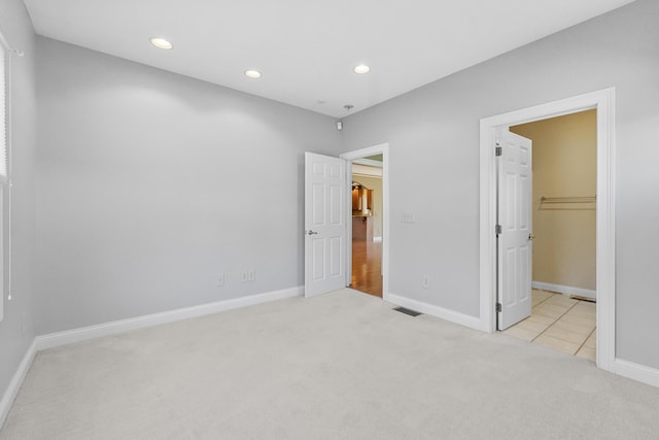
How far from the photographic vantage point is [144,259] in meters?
3.07

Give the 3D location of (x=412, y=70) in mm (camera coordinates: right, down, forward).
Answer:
(878, -1581, 3152)

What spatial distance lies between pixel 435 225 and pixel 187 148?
2923 mm

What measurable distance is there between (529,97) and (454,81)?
2.69 ft

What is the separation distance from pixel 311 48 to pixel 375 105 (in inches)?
63.1

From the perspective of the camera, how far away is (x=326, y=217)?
14.5 ft

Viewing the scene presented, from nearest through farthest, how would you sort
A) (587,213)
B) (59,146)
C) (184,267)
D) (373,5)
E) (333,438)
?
1. (333,438)
2. (373,5)
3. (59,146)
4. (184,267)
5. (587,213)

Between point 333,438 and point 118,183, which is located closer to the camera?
point 333,438

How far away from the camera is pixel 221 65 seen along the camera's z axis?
3.09m

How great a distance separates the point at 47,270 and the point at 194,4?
254 centimetres

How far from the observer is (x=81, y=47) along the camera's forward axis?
9.00 feet

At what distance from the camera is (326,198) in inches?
173

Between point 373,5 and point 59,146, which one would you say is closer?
point 373,5

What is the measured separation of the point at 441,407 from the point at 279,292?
267 centimetres

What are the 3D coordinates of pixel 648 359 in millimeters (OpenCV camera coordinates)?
(2210, 964, 2064)

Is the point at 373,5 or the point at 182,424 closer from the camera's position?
the point at 182,424

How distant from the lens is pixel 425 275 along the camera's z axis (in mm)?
3523

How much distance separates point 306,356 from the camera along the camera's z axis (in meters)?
2.48

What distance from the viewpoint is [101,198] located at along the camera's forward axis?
2.84 metres

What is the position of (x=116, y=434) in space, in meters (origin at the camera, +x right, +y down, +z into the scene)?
(-1.14, 1.15, 1.60)

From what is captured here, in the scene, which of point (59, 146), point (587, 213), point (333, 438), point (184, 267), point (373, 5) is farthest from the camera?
point (587, 213)

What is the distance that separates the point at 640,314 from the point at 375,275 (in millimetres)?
3811

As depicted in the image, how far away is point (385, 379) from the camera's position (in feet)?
6.97
